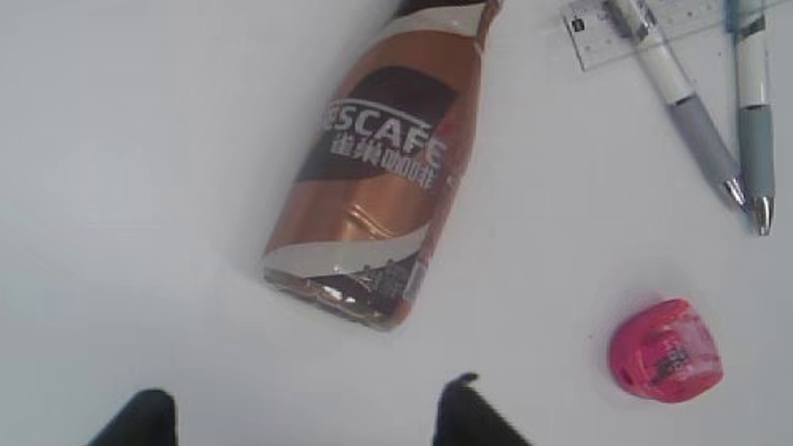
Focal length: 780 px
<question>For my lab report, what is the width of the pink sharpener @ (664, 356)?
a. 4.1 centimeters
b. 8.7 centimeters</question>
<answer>a</answer>
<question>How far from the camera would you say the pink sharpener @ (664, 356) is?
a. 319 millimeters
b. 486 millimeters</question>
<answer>a</answer>
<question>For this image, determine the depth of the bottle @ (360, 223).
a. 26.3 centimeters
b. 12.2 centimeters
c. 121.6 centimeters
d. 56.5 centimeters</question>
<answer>a</answer>
